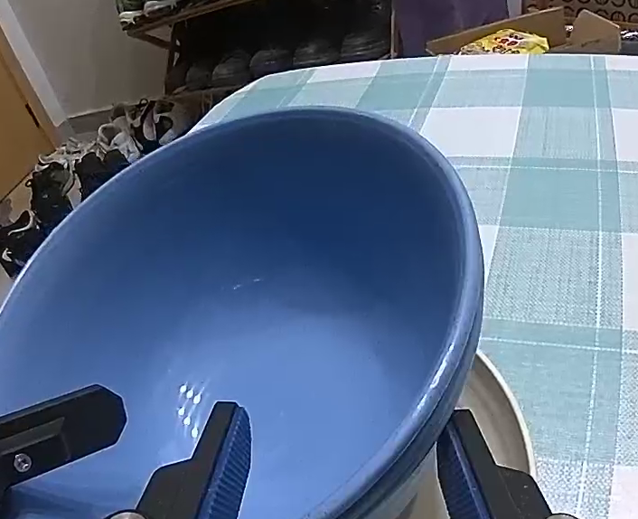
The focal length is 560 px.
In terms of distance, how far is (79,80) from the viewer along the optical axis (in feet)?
6.247

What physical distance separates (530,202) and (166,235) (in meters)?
0.220

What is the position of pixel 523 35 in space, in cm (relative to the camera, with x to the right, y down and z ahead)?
(35.0, -39.3, 86.2)

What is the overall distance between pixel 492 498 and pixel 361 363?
0.111 metres

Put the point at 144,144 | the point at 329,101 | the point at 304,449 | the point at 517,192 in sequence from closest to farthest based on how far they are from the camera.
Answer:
the point at 304,449 → the point at 517,192 → the point at 329,101 → the point at 144,144

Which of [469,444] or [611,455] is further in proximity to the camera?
[611,455]

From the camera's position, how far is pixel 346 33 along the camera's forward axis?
114.4cm

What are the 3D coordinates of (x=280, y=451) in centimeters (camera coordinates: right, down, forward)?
(-1.4, 6.7, 18.5)

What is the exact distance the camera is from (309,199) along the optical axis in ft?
0.683

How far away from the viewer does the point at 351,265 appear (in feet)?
0.670

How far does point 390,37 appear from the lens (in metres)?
1.100

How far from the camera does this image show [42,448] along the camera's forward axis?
0.131m

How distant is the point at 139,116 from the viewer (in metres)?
1.580

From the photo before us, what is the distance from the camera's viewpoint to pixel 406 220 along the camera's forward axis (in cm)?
17.8

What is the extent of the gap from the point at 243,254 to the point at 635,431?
181 mm

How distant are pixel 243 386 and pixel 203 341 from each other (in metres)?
0.027

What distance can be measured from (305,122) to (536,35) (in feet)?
2.726

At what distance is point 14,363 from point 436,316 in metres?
0.148

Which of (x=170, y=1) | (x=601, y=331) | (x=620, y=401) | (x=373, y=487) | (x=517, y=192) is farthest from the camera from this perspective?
(x=170, y=1)

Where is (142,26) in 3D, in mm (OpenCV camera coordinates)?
(-434, -570, 1225)

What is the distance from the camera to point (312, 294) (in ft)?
0.707

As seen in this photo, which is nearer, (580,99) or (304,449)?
(304,449)

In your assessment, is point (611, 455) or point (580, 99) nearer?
point (611, 455)
